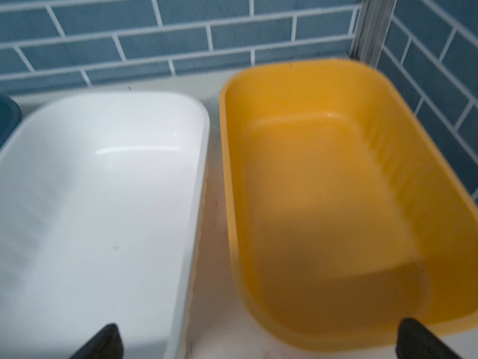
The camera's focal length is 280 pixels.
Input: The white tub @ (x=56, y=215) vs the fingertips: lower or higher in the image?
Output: higher
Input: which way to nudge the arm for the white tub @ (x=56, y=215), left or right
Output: left
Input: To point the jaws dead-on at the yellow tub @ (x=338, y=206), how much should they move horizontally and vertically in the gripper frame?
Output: right 8.2 cm; down 6.1 cm
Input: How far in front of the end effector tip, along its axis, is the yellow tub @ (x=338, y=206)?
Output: around 16.5 cm
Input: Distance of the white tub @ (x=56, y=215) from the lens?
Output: around 26.3 cm
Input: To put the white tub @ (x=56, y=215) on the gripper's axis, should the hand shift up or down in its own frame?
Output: down
